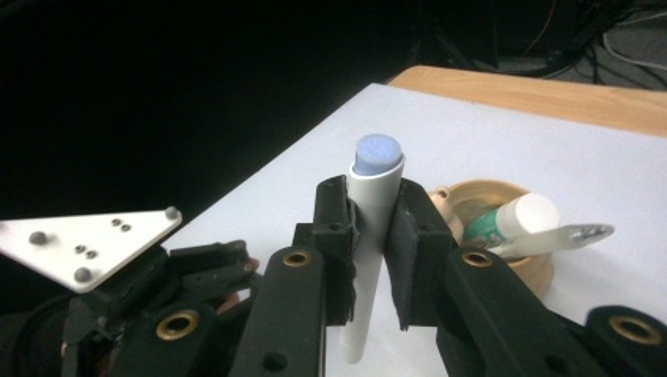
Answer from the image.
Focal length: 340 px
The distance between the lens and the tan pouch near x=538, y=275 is 21 cm.
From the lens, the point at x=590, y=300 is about 23 cm away.
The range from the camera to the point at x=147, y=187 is 88 cm.
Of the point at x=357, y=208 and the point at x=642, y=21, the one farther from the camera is the point at x=642, y=21.
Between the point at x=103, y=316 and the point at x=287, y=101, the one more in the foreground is the point at x=103, y=316.
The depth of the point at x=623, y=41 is 141 cm.
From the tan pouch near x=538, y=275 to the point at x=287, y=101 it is 92 cm.
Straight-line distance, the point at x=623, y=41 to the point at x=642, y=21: 17 cm.
